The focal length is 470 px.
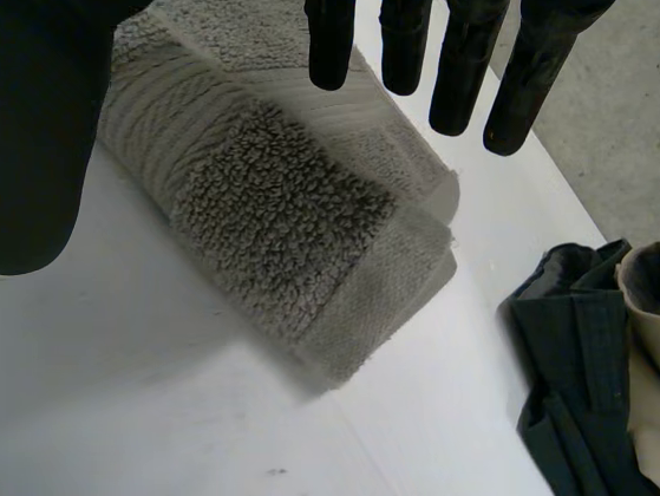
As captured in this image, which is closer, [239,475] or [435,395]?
[239,475]

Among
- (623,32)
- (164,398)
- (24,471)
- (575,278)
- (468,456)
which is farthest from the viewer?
(623,32)

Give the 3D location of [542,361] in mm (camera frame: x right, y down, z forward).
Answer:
(111, 60, 246)

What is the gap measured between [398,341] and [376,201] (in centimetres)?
8.8

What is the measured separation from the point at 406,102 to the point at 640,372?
0.21m

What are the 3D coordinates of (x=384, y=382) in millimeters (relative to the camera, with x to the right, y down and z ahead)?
(21, 53, 184)

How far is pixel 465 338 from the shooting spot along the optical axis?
0.788 feet

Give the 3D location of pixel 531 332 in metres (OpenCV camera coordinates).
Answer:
(0.108, 0.045, 0.251)

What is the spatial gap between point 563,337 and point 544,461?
6.1 centimetres

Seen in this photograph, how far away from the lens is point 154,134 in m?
0.13

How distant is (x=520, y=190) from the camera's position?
42.2cm

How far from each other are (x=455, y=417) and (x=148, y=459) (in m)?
0.14

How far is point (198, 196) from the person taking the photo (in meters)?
0.13

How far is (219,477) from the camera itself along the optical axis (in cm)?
12.2

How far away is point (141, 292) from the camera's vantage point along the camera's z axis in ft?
0.43

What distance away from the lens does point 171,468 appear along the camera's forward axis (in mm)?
115

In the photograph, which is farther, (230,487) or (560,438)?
(560,438)

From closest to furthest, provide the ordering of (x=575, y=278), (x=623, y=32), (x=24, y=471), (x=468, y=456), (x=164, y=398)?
(x=24, y=471) < (x=164, y=398) < (x=468, y=456) < (x=575, y=278) < (x=623, y=32)

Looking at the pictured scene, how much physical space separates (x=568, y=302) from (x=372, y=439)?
132 millimetres

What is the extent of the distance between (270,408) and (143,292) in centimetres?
5.2

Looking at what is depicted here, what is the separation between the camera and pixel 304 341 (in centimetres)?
14.3

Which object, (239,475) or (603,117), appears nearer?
(239,475)

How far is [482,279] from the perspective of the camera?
28.4cm
